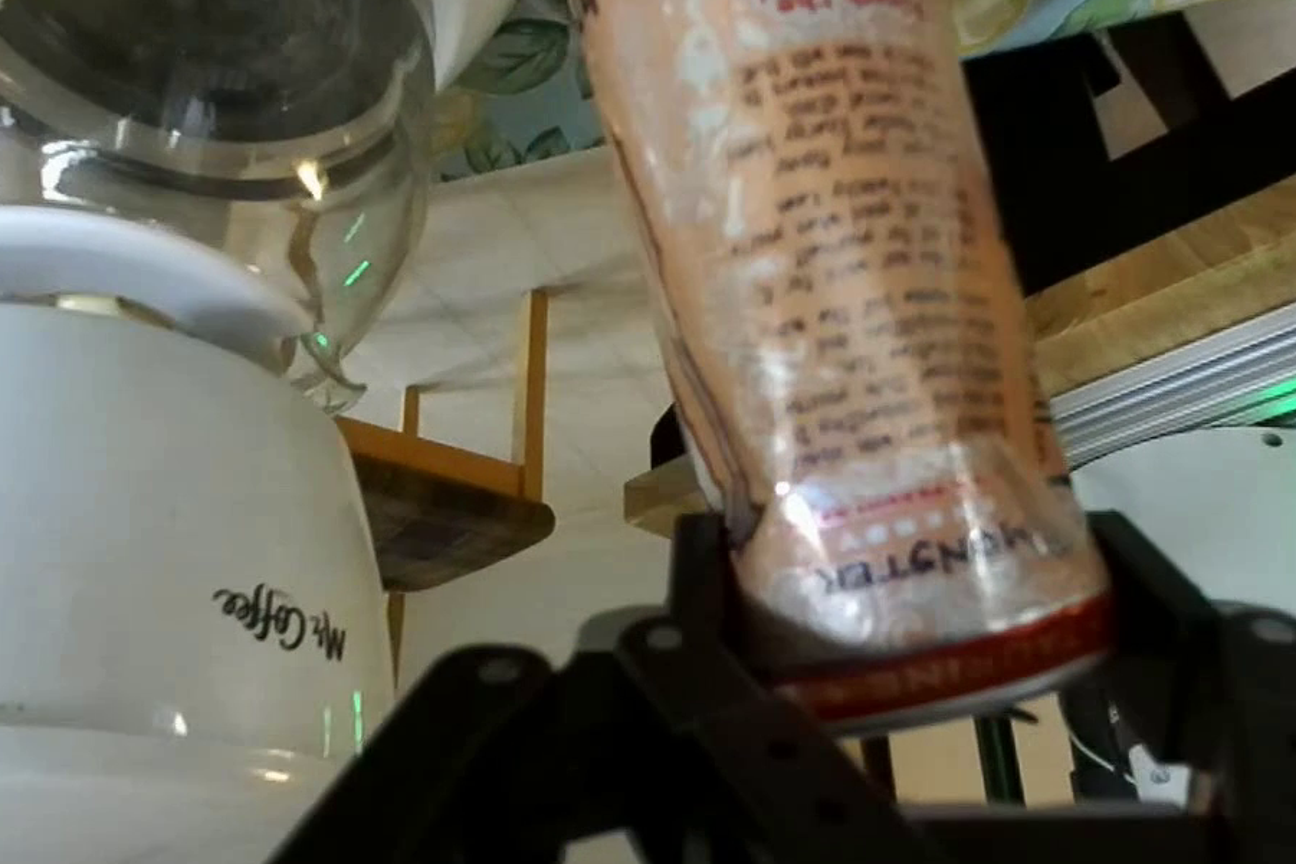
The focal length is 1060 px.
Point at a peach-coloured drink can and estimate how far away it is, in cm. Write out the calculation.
Pixel: (778, 85)
Endpoints: (663, 343), (1007, 251)
Size in pixels = sqrt((1007 - 663)^2 + (343 - 251)^2) = 356 px
Physical size: about 5.1 cm
Distance = focal length * physical size / size in pixels = 1060 * 5.1 / 356 = 15.2 cm
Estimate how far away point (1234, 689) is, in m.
0.10
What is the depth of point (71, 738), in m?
0.16
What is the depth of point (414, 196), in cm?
32.6
